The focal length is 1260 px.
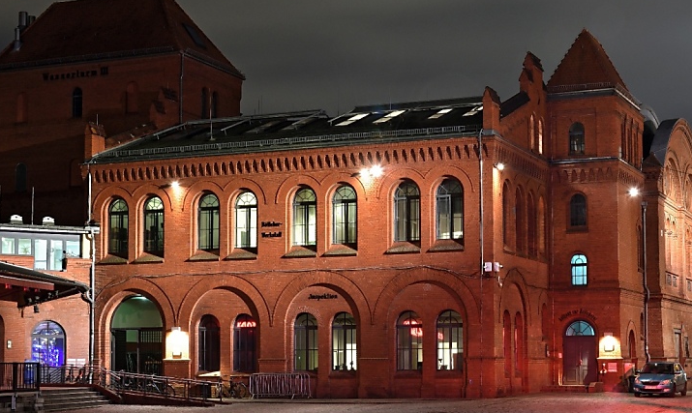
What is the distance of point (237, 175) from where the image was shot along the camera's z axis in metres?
51.4

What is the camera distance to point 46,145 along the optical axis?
6255 cm

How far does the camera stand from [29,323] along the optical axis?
1968 inches

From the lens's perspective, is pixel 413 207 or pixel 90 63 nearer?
pixel 413 207

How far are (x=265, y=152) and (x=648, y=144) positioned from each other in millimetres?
23256

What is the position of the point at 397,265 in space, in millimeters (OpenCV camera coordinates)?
(1964, 2259, 48269)

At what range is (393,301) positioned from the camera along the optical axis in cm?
4808

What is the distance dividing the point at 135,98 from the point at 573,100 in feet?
69.7

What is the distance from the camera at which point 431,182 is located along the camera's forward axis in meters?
48.0

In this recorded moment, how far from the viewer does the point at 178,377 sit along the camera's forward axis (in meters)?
49.2

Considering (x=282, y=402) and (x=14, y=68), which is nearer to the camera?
(x=282, y=402)

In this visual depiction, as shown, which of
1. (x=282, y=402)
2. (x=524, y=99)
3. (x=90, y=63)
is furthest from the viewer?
(x=90, y=63)

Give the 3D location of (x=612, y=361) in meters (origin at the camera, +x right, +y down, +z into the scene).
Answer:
(11.30, 6.57, 53.41)

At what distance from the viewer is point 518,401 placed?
42725 mm

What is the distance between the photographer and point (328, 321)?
49.3 metres

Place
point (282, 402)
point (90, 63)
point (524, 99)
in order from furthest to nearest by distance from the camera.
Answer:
1. point (90, 63)
2. point (524, 99)
3. point (282, 402)

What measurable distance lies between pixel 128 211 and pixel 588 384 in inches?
825

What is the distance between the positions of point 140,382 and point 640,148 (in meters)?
26.4

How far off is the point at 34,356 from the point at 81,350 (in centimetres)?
239

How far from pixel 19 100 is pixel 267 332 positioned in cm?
2166

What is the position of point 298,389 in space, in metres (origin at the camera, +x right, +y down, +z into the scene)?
(-1.82, 7.02, 48.64)

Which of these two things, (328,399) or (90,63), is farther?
(90,63)

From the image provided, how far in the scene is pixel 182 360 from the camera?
168ft
